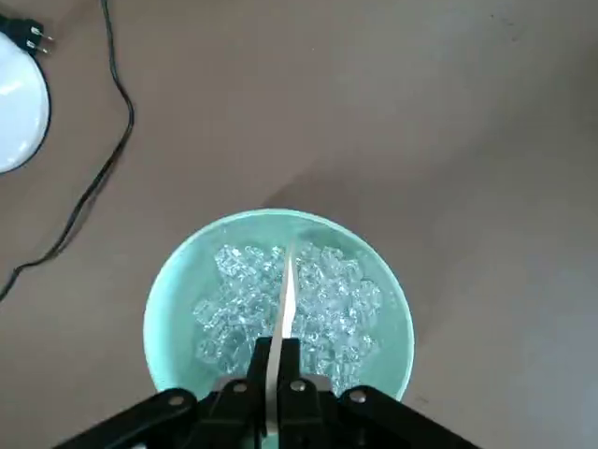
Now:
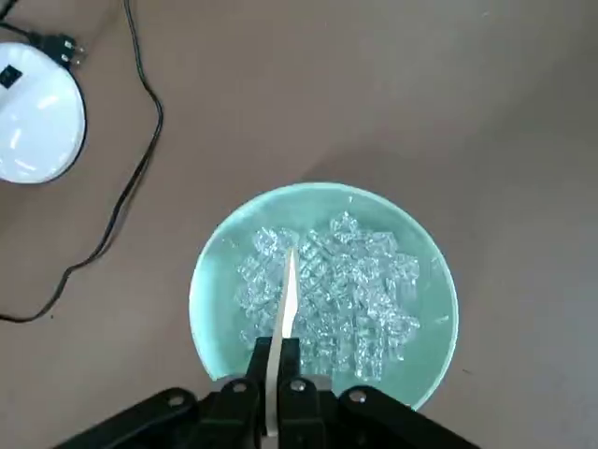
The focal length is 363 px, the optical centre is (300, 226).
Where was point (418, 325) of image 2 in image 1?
[376, 353]
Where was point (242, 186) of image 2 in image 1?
[211, 197]
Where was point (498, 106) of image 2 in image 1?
[470, 141]
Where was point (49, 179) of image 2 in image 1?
[7, 169]
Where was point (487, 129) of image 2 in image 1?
[458, 163]
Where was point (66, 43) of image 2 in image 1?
[33, 29]
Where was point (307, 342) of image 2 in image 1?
hidden
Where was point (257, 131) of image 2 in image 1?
[231, 142]
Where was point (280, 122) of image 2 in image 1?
[255, 135]
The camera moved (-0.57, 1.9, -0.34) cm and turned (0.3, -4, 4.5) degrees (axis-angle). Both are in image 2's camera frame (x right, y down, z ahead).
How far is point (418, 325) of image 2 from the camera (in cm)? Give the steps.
Match in image 1: (376, 353)
Lens distortion: small
Without the rotation = (376, 353) rotated by (-0.3, 4, -4.5) degrees = (413, 350)
Disparity in y = 350 - 325 = 25 px
Pixels from centre = 350 - 226 = 124 px
Depth = (focal length * move down - pixels from centre * move ahead) / disparity = (363 * 1.9 - 124 * (-0.34)) / 25 = (689.7 - (-42.16)) / 25 = 731.86 / 25 = 29.3 cm
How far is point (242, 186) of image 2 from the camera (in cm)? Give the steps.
Match in image 1: (211, 197)
Lens distortion: small
Without the rotation = (211, 197) rotated by (-0.3, 4, -4.5) degrees = (236, 205)
Disparity in y = 205 - 186 = 19 px
Pixels from centre = 205 - 226 = -21 px
Depth = (focal length * move down - pixels from centre * move ahead) / disparity = (363 * 1.9 - (-21) * (-0.34)) / 19 = (689.7 - 7.14) / 19 = 682.56 / 19 = 35.9 cm
